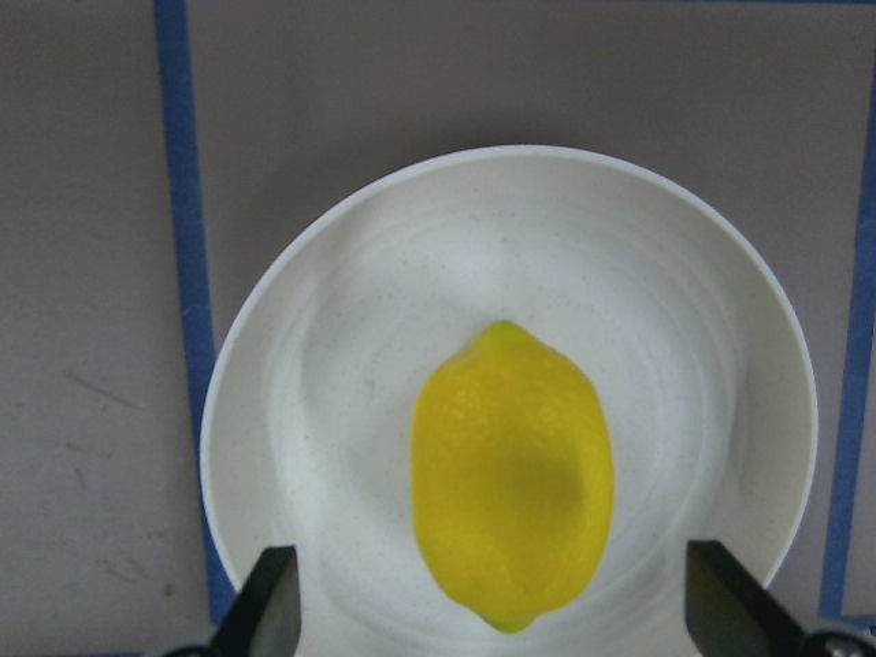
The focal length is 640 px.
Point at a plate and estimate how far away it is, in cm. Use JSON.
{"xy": [572, 245], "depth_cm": 21.1}
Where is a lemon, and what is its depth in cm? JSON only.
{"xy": [512, 472], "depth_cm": 16.7}
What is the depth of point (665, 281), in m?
0.21
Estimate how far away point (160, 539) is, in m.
0.23
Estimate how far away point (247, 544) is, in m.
0.21
